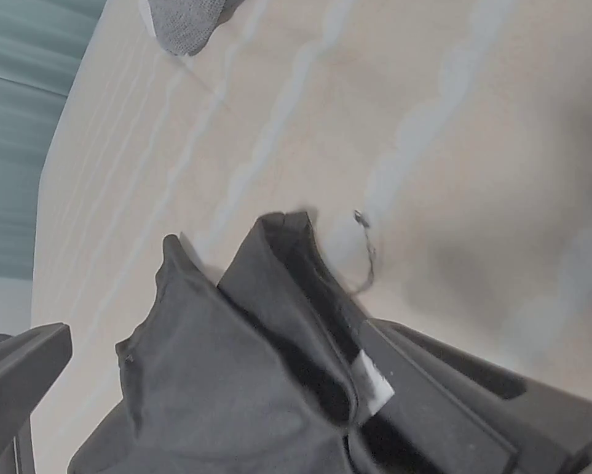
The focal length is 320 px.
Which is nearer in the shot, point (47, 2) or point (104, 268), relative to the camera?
point (104, 268)

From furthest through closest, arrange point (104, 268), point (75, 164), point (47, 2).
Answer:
point (47, 2) > point (75, 164) > point (104, 268)

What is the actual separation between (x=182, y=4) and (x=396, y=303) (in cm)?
26.9

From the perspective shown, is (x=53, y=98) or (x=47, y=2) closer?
(x=47, y=2)

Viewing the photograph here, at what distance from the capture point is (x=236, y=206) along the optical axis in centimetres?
19.6

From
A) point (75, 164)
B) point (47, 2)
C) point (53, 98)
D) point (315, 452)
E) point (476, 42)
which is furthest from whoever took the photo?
point (53, 98)

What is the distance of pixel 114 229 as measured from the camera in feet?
1.110

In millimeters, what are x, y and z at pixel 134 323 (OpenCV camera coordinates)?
(-145, 87, 274)

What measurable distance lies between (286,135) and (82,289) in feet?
1.314

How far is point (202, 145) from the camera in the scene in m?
0.228

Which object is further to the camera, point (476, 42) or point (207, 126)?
point (207, 126)

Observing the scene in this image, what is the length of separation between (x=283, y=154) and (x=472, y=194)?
0.098m

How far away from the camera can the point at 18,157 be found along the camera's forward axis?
3.963ft

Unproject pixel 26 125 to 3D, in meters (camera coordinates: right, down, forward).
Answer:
(-1.294, -0.500, 1.115)

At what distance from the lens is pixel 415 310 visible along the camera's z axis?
125 millimetres

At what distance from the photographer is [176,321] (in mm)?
220

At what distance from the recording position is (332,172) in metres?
0.153

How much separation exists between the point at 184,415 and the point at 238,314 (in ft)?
0.307

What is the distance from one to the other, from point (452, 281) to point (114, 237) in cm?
34.4

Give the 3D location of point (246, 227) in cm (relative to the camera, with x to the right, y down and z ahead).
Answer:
(-2.9, -0.5, 18.9)

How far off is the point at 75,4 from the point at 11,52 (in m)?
0.369

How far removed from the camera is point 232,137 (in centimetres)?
20.5

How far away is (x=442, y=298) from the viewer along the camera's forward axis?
0.119 metres
